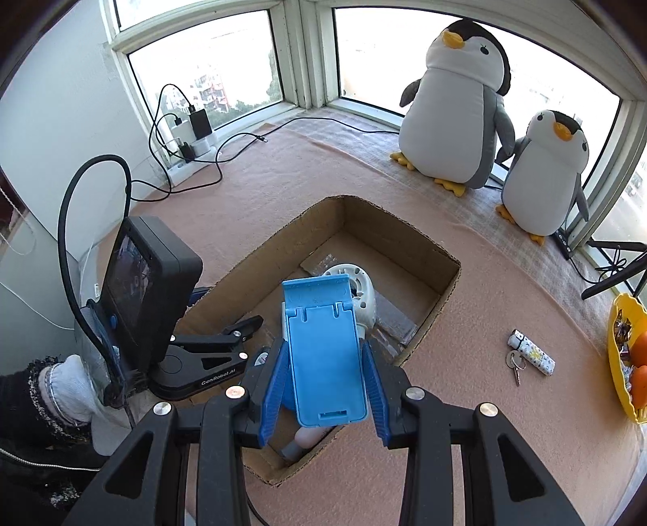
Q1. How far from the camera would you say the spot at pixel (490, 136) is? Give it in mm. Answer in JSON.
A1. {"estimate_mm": 271}

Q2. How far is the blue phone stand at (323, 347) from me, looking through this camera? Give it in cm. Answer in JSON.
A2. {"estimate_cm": 12.0}

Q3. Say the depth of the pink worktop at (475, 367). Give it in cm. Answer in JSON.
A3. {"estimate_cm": 22.2}

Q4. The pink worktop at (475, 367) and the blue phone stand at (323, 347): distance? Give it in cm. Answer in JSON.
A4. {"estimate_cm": 20.1}

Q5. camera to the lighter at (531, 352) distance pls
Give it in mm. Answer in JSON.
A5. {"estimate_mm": 208}

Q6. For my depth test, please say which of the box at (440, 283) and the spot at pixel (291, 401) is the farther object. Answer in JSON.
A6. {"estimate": "box at (440, 283)"}

